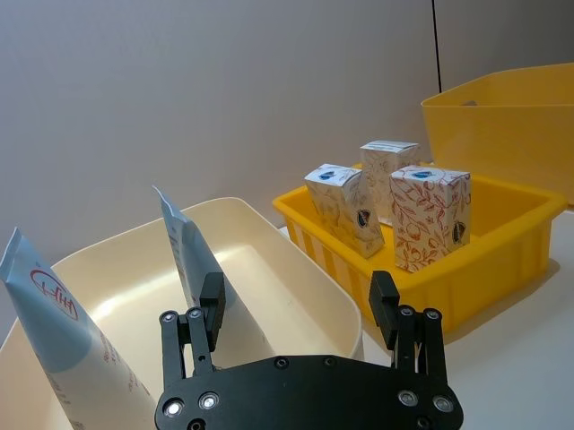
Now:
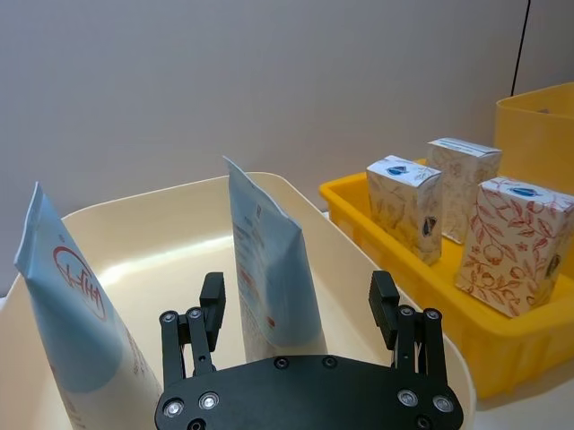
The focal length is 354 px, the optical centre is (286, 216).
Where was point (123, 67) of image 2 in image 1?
[88, 130]
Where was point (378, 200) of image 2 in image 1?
[319, 203]
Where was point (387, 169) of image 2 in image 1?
[320, 176]
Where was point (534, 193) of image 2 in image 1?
[429, 174]
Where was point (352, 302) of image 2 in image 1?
[302, 292]
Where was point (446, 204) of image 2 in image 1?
[384, 198]
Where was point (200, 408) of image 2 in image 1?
on the gripper
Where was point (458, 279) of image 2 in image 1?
[396, 259]
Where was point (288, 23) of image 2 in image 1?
[222, 70]
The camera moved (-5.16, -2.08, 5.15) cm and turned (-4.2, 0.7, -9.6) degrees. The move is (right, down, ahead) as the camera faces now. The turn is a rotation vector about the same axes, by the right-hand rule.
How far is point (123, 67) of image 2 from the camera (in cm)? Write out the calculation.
In image 1: (88, 130)
Lens distortion: small
With the camera's turn undone = (88, 130) rotated by (4.2, -0.7, 9.6) degrees = (97, 68)
Parallax in x = 97 - 123 = -26 px
Pixels from centre = 97 - 286 = -189 px
Depth = (focal length * move right - pixels from centre * move ahead) / parallax = (354 * (-5.16) - (-189) * 5.15) / (-26) = (-1826.64 - (-973.35)) / (-26) = -853.29 / (-26) = 32.8 cm
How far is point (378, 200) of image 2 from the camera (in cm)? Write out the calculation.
In image 1: (319, 203)
Lens distortion: small
With the camera's turn undone = (319, 203) rotated by (4.2, -0.7, 9.6) degrees = (319, 182)
Parallax in x = 319 - 378 = -59 px
Pixels from centre = 319 - 286 = 33 px
Depth = (focal length * move right - pixels from centre * move ahead) / parallax = (354 * (-5.16) - 33 * 5.15) / (-59) = (-1826.64 - 169.95) / (-59) = -1996.59 / (-59) = 33.8 cm
